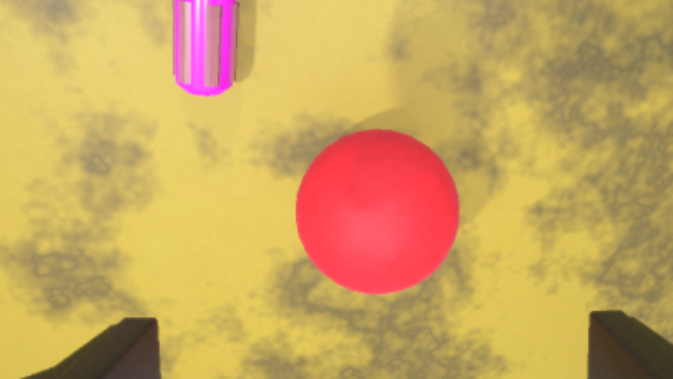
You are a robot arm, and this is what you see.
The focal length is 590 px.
How much farther from the viewer is point (92, 211) than the screwdriver at (205, 10)?
1) 1.2 inches
2) 4.3 inches
3) 2.3 inches

3)

Point (245, 195) — depth?
1) 6.4 inches
2) 3.9 inches
3) 10.6 inches
4) 17.5 inches

3)

Depth reading at point (667, 275)?
1) 25.0 inches
2) 12.3 inches
3) 3.0 inches
4) 6.1 inches

2)

For the log: distance between the ball at (378, 211) and point (183, 303)?
1) 7.6 inches
2) 11.0 inches
3) 3.6 inches
4) 5.2 inches

4)

Distance of the ball at (378, 211) from the lens?
1) 18.5 inches
2) 8.1 inches
3) 12.2 inches
4) 27.8 inches

2)

For this image, is the camera closer to point (235, 34) or not, when compared with point (183, 303)?
1) Yes
2) No

1)

what depth is point (560, 20) at
1) 9.5 inches
2) 5.7 inches
3) 15.9 inches
4) 26.5 inches

1)

I need the actual distance from the screwdriver at (205, 10) to point (235, 34), not the on-screen one. Use inches.

0.6 inches

